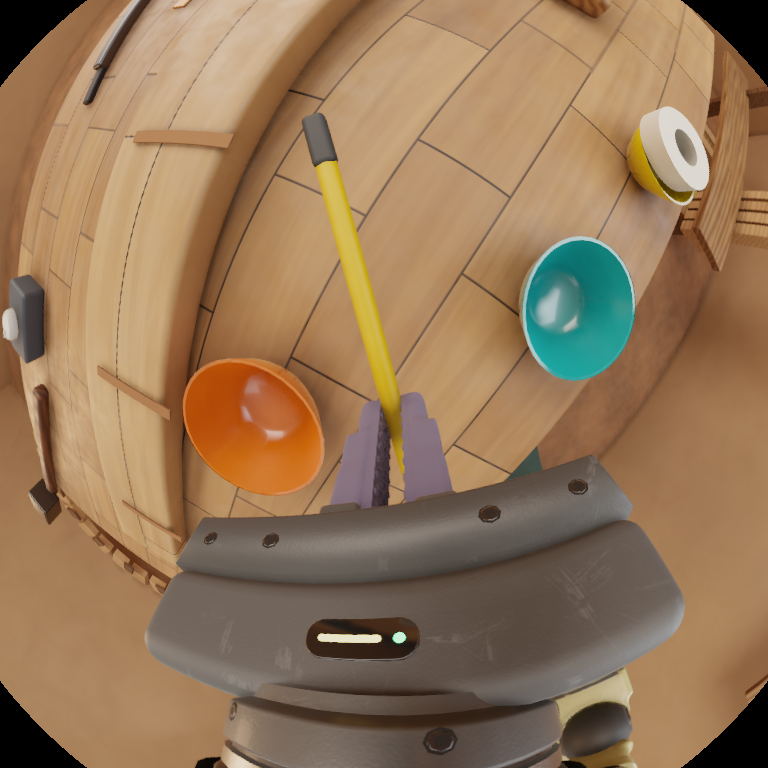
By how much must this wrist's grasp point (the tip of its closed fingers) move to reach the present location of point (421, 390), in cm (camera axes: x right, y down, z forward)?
(2.8, -0.9, 11.3)

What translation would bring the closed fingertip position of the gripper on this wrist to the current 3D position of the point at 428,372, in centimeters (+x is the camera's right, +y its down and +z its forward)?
(3.3, -2.5, 10.5)

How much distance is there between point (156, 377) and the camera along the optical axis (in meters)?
0.214

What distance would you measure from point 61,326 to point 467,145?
0.575m

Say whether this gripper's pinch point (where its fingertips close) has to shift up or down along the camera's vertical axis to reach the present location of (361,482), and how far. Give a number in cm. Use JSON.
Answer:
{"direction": "down", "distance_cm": 1.7}

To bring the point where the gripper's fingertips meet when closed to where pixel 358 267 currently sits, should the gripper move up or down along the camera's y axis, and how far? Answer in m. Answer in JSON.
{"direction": "up", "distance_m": 0.064}

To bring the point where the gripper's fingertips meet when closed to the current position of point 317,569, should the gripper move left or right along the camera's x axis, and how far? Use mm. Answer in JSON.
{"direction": "left", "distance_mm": 20}

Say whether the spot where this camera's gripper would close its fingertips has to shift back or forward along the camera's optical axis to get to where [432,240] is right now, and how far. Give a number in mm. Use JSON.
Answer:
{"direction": "forward", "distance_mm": 60}

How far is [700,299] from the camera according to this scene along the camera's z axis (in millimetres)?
871

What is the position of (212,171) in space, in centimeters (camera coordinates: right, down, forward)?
(-12.6, -15.6, 14.9)

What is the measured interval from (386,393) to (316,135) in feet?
0.410

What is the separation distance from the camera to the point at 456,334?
0.242m

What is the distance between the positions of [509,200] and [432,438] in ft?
0.693

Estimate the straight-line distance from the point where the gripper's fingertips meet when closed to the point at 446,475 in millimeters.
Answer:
69

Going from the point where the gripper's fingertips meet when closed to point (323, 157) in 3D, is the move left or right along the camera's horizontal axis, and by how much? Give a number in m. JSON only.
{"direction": "left", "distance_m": 0.032}

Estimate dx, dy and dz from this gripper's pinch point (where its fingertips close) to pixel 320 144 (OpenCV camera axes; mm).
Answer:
(-34, -119, -57)

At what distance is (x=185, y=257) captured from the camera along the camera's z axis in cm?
17.7

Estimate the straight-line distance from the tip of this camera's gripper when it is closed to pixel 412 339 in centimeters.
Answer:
10.9

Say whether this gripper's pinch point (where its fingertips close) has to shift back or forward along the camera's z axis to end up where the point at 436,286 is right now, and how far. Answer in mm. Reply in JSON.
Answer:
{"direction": "forward", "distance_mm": 75}

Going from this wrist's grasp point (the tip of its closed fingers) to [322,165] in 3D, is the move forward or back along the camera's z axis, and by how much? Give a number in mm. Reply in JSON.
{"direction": "back", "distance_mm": 52}
